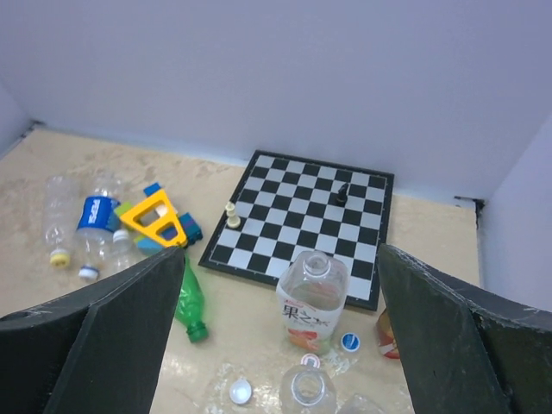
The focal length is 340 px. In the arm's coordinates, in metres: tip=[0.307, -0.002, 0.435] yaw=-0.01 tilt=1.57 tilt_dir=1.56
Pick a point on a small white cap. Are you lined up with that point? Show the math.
Small white cap: pixel (240, 390)
Spot straight below the gripper: (290, 382)
Gap right in the image ≈ -0.077 m
Gap up in the image ≈ 0.035 m (measured parallel to the ground, though from here the point appears below the landing spot)
Image right, in the arm's axes = (cos(yaw), sin(yaw)) = (cos(-0.01), sin(-0.01)) = (1.000, -0.010)
Image up, in the arm's axes = (-sin(yaw), cos(yaw)) = (0.010, 1.000)
Move = gap right * image right + gap up * image up = -0.077 * (1.000, -0.010) + 0.035 * (0.010, 1.000) = (-0.077, 0.036) m
Goal = tip + move = (0.307, -0.002) + (-0.077, 0.036) = (0.230, 0.034) m
Length of the move = sqrt((-0.077)^2 + 0.036^2) = 0.085 m
Lined up (within 0.02 m)? 0.085 >= 0.02, so no
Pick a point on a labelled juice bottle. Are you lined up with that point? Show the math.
Labelled juice bottle: pixel (311, 291)
Spot straight below the gripper: (290, 382)
Gap right in the image ≈ 0.025 m
Gap up in the image ≈ 0.098 m
Image right, in the arm's axes = (cos(yaw), sin(yaw)) = (cos(-0.01), sin(-0.01)) = (1.000, -0.010)
Image up, in the arm's axes = (-sin(yaw), cos(yaw)) = (0.010, 1.000)
Move = gap right * image right + gap up * image up = 0.025 * (1.000, -0.010) + 0.098 * (0.010, 1.000) = (0.026, 0.098) m
Goal = tip + move = (0.307, -0.002) + (0.026, 0.098) = (0.333, 0.096) m
Length of the move = sqrt(0.026^2 + 0.098^2) = 0.101 m
Lined up (within 0.02 m)? 0.101 >= 0.02, so no
